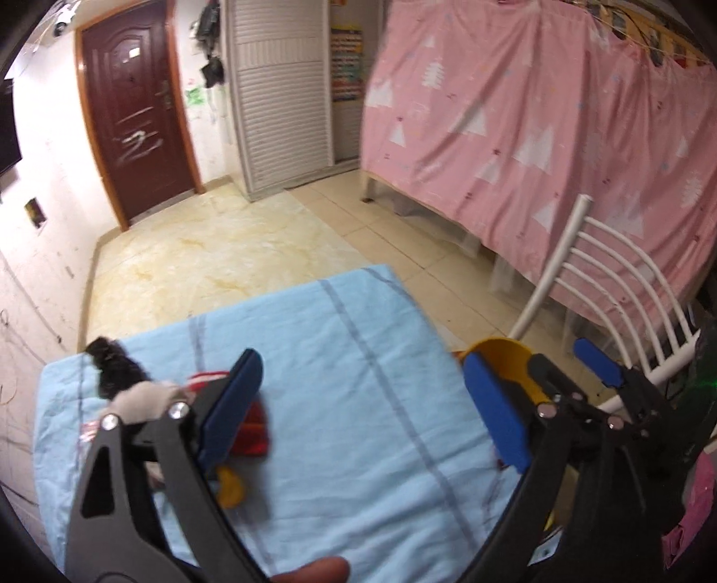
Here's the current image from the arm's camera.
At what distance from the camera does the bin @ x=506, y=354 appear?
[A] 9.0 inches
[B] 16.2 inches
[B] 16.2 inches
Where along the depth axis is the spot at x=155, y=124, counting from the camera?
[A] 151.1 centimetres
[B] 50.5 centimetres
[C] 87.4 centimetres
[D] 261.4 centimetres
[A] 151.1 centimetres
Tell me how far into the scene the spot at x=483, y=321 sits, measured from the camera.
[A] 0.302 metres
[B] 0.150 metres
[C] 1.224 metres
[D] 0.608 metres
[C] 1.224 metres
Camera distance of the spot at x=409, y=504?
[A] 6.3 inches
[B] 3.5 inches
[A] 6.3 inches
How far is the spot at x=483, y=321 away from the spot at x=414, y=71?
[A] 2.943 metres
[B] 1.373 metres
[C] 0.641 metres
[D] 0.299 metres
[B] 1.373 metres
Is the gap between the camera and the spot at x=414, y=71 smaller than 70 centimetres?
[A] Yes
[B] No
[B] No
